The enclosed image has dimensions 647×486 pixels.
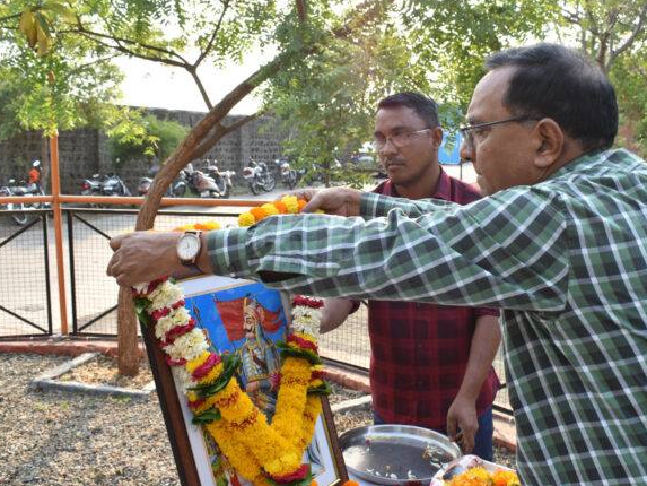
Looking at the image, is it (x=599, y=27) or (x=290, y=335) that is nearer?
(x=290, y=335)

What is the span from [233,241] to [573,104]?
0.75 meters

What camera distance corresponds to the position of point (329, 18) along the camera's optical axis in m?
4.06

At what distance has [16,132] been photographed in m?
15.6

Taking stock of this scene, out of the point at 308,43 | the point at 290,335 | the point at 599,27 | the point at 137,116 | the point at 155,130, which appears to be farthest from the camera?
the point at 155,130

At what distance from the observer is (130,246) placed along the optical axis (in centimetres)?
132

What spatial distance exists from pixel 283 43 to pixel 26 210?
3.15 metres

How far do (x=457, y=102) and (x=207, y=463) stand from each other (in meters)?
2.55

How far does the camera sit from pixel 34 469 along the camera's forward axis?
12.3ft

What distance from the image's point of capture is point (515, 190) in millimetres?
1150

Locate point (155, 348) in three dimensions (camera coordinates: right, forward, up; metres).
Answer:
(-0.43, 1.62, -0.27)

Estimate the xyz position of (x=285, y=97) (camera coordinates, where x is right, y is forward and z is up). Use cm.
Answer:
(-22, 365, 85)

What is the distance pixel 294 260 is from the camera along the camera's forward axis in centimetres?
117

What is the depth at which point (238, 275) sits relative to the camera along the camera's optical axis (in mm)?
1258

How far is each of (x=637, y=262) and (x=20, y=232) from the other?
231 inches

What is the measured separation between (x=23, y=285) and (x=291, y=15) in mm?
5999

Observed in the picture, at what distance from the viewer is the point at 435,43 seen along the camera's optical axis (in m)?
3.64

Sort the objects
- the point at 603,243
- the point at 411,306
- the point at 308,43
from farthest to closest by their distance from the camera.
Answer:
the point at 308,43 → the point at 411,306 → the point at 603,243

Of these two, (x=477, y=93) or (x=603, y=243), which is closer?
(x=603, y=243)

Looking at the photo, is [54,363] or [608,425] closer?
[608,425]

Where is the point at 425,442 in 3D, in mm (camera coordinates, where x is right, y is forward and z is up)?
(357, 2147, -699)

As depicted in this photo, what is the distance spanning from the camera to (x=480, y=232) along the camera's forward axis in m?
1.11

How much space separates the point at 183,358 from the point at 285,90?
8.38 feet
